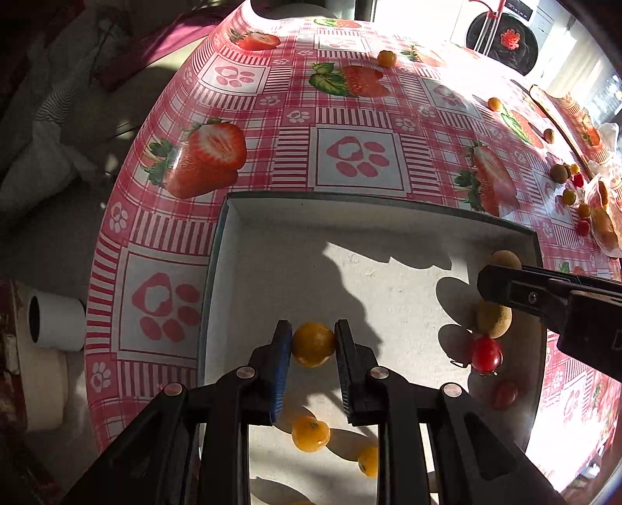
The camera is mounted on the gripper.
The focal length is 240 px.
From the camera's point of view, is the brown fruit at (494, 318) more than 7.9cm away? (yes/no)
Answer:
yes
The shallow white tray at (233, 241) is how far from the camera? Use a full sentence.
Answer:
The depth of the shallow white tray at (233, 241) is 13.9cm.
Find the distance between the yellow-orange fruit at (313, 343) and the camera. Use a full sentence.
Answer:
The camera is separated from the yellow-orange fruit at (313, 343) by 11.4cm.
